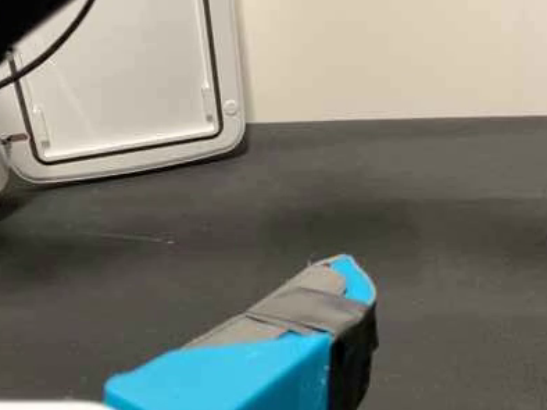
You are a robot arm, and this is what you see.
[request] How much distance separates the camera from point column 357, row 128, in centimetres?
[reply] 80.4cm
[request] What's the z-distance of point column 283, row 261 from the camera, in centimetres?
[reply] 48.5cm
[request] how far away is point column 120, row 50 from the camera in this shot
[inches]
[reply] 26.5in
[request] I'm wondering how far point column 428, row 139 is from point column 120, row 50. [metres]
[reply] 0.366m
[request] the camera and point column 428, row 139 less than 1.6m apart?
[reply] Yes
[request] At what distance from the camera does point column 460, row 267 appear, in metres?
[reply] 0.456m
